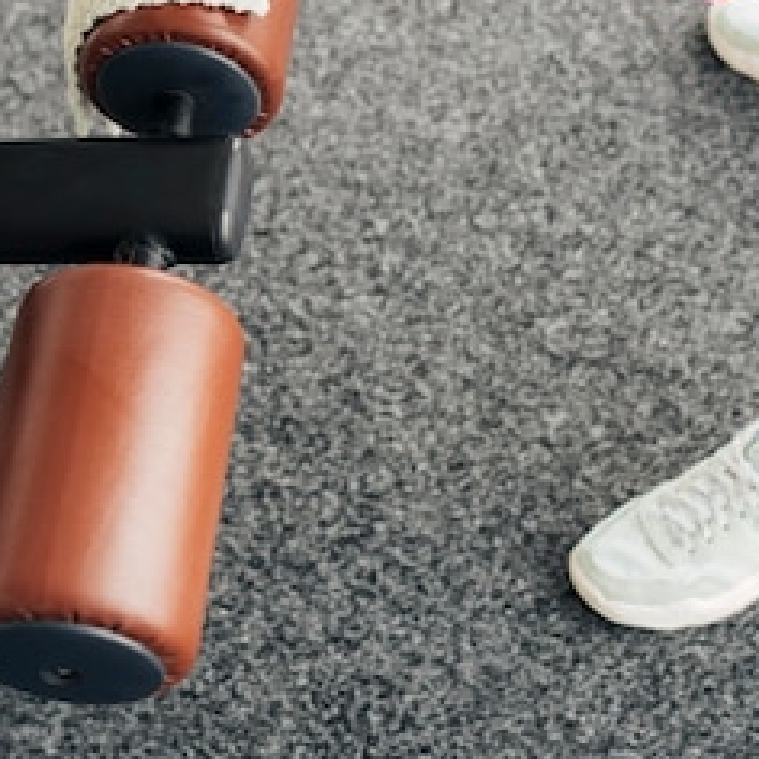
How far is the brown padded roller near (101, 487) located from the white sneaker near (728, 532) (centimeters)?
63.2
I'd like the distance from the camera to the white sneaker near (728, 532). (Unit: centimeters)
176.1
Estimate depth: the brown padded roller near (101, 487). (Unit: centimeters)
124.8
